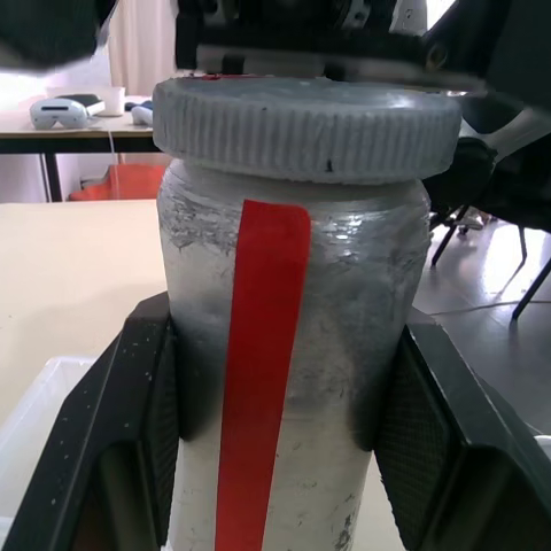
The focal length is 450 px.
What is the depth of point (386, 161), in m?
0.059
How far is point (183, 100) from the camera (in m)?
0.063
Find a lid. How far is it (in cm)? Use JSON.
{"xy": [293, 129], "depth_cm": 5.7}
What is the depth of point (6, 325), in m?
0.363
